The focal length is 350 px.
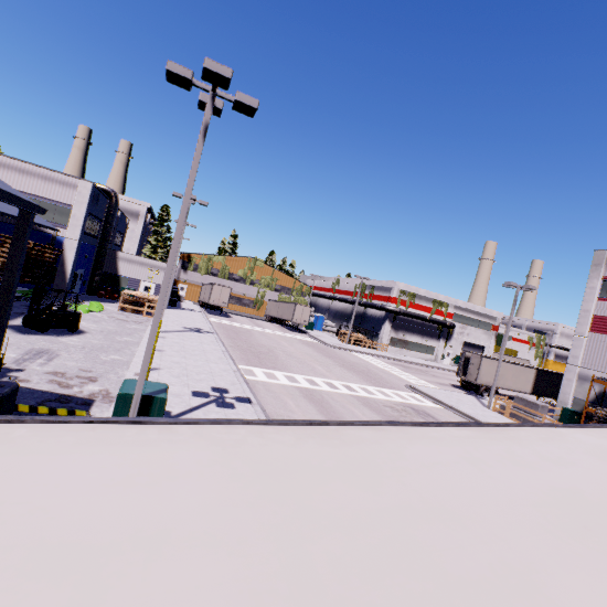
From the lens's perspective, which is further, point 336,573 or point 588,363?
point 588,363

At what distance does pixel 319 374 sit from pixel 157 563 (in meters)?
25.0

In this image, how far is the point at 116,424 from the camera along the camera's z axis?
226cm

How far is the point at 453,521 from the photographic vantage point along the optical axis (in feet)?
5.79

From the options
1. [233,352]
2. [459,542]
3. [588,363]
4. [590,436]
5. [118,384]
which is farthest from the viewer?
[588,363]

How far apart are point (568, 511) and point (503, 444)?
0.94 metres

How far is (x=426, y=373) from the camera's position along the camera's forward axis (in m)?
41.9

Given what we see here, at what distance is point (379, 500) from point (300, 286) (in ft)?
215

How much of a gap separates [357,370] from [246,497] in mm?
31029

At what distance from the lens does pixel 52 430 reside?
2.06 metres

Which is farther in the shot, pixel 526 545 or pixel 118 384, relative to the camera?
pixel 118 384

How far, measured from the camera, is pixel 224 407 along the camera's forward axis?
1374 cm

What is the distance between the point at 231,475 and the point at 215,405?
1262 centimetres

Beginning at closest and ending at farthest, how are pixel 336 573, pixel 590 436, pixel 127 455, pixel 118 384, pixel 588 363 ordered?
1. pixel 336 573
2. pixel 127 455
3. pixel 590 436
4. pixel 118 384
5. pixel 588 363

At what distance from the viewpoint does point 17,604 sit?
41.2 inches

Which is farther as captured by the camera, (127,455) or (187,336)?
(187,336)

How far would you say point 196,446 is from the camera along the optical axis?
2132mm

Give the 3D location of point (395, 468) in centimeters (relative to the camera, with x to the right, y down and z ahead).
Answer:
(58, 105, 223)

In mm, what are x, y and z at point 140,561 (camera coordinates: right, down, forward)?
(-572, 909, 1258)

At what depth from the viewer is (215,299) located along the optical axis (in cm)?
4738

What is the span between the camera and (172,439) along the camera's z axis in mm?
2168

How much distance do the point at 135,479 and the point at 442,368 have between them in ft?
177

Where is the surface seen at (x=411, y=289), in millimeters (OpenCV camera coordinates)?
(16866, -2027, 54970)
